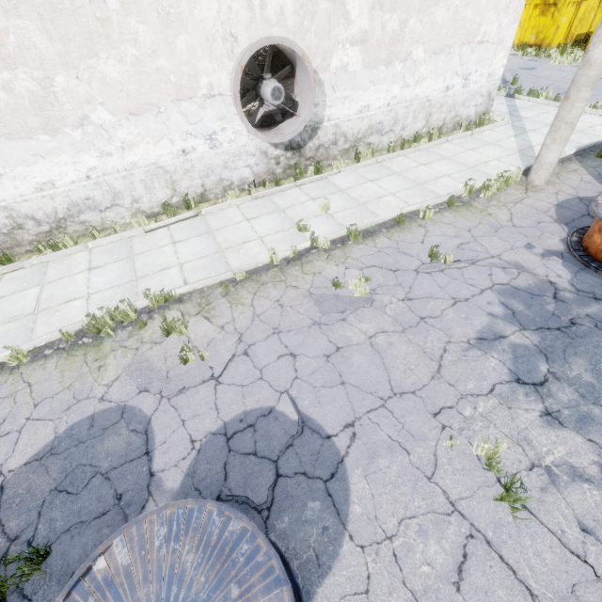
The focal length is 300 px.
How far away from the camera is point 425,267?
245 inches

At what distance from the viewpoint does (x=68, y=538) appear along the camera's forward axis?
3.50 meters

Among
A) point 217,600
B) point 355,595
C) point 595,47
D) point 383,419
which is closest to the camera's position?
point 217,600

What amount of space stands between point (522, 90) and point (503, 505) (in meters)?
17.5

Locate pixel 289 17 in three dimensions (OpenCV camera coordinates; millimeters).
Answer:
(-282, -6801, 7219)

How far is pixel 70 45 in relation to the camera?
5.99 metres

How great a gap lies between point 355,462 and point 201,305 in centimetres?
398

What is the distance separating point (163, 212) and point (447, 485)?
892 centimetres

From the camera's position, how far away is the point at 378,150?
34.9ft

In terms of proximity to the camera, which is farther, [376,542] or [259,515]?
[259,515]

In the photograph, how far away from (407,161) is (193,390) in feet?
31.4

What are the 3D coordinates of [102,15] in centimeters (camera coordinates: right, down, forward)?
(-391, -563, 594)

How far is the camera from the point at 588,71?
6.47 m

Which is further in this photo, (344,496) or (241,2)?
(241,2)

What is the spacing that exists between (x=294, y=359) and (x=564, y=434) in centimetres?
370

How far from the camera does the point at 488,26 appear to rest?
31.3 feet

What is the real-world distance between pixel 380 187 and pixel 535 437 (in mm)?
7162

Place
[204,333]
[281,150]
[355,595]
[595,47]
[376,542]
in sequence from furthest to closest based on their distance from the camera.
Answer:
[281,150] → [595,47] → [204,333] → [376,542] → [355,595]

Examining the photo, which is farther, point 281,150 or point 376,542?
point 281,150

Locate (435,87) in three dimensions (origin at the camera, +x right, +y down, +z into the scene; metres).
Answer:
(4.48, -7.12, 10.05)

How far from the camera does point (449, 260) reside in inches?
244

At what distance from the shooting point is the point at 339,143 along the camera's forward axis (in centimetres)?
980

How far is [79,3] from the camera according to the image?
18.7 ft
